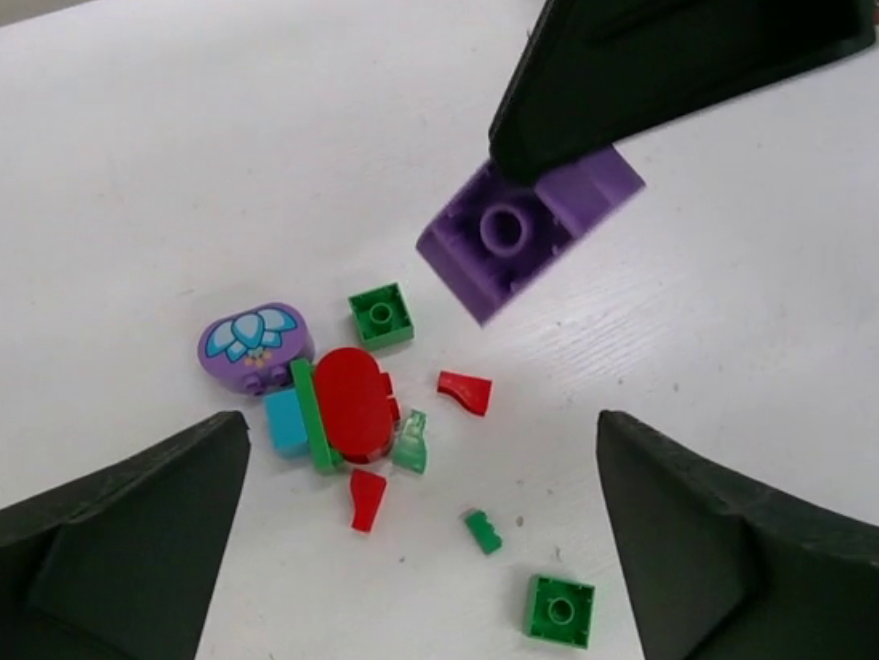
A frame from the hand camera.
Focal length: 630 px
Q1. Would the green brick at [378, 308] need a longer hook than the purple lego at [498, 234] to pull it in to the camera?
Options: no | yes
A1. yes

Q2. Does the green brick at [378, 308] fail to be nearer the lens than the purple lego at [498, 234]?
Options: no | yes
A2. yes

